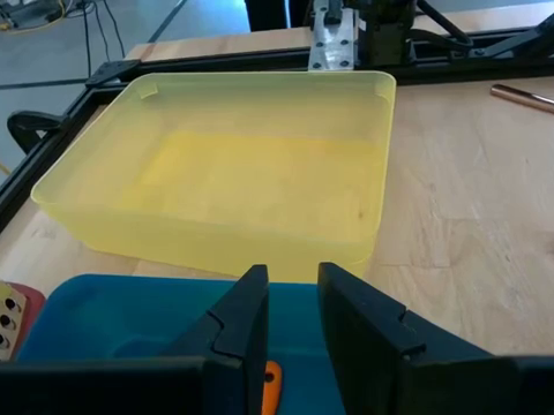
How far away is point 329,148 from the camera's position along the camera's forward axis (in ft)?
1.19

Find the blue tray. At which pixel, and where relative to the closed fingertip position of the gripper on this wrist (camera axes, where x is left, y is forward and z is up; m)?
(124, 317), offset (0.100, 0.120, -0.049)

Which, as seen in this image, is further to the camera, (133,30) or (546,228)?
(133,30)

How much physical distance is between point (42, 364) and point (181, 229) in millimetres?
210

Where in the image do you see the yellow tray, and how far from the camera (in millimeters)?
[227, 173], 357 millimeters

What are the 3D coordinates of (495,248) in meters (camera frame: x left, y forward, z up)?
(-0.149, 0.264, -0.028)

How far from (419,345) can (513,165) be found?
0.31 m

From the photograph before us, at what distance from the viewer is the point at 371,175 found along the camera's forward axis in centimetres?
33.0

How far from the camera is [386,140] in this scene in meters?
0.28

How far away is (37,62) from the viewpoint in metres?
2.66

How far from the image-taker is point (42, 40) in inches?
116.45

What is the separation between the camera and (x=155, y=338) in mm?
242

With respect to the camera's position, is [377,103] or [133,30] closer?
[377,103]

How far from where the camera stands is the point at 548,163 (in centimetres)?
31.0

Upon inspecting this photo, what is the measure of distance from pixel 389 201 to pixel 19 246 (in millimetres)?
330

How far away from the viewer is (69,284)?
208 mm

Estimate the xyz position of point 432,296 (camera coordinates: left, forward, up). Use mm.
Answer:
(-100, 245, -58)

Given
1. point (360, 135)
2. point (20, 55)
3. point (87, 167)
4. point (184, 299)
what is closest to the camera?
point (184, 299)

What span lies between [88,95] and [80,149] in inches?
7.81
